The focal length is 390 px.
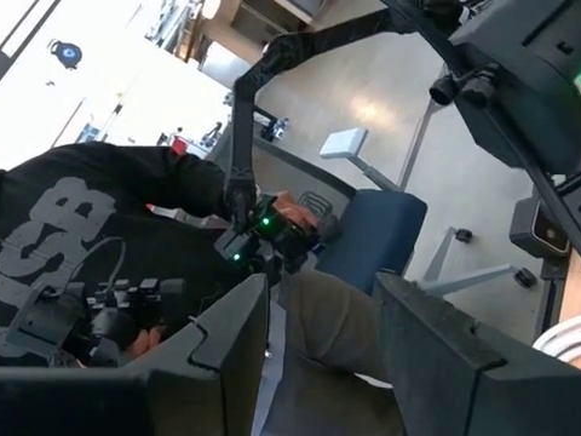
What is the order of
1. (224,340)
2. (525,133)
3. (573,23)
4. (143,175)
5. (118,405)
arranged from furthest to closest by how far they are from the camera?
(143,175) → (525,133) → (573,23) → (224,340) → (118,405)

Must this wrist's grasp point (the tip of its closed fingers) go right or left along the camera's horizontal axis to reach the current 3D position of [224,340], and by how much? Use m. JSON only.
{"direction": "left", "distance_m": 0.019}

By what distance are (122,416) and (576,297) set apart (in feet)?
1.376

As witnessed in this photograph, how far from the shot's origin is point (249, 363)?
7.8 centimetres

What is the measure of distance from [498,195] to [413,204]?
705mm

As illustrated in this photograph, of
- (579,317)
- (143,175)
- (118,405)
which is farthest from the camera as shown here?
(143,175)

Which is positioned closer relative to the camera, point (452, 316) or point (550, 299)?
point (452, 316)

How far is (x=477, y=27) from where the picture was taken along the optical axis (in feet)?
0.545

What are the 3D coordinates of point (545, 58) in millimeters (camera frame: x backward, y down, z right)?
(-156, -63, 101)

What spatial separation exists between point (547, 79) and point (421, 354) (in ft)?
0.447

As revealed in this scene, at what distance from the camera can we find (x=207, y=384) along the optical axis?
0.168 ft

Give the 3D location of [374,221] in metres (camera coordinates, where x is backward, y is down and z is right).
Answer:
(-1.369, 0.011, 0.292)

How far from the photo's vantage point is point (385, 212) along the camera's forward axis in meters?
1.340

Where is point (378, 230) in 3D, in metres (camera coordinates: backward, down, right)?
(-1.319, 0.043, 0.294)

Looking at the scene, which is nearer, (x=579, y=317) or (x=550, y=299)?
(x=579, y=317)

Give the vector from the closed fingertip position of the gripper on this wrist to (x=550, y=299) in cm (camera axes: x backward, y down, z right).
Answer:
(-26.5, 5.8, 23.9)

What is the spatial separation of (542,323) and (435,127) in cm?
230.9

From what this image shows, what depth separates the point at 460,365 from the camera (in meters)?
0.062

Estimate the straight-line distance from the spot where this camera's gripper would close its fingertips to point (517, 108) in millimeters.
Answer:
127

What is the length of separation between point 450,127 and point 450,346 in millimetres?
2498

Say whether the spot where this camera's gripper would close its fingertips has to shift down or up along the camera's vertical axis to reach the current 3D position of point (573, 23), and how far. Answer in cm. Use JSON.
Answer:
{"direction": "up", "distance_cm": 9.6}

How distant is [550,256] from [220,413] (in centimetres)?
41.6

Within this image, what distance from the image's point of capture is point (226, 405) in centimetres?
6.1

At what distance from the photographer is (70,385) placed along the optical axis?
0.111 feet

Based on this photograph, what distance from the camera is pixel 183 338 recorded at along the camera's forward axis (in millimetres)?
66

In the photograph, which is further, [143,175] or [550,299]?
[143,175]

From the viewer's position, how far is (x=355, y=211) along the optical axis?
153.2cm
